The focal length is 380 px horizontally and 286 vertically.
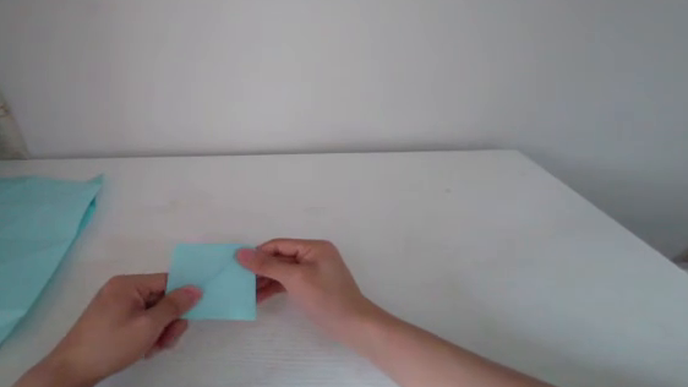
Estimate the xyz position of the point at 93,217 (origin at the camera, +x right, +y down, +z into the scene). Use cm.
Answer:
(-30.6, 4.5, 42.3)

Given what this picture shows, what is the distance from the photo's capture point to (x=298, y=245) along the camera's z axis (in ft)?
1.175

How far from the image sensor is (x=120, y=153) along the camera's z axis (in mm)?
603

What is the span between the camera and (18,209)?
15.44 inches

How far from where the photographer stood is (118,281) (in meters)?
0.286

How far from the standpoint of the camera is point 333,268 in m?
0.347

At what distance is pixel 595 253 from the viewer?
53.4cm

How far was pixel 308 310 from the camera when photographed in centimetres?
33.3

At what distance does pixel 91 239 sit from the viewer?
0.393 meters

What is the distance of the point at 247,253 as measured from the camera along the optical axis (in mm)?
349

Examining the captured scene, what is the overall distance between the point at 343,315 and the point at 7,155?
57.5 cm

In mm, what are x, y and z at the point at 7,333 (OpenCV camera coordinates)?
(-286, 165, 296)

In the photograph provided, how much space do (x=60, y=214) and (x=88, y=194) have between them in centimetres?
4.9

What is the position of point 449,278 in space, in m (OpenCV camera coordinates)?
(0.097, 0.108, 0.462)
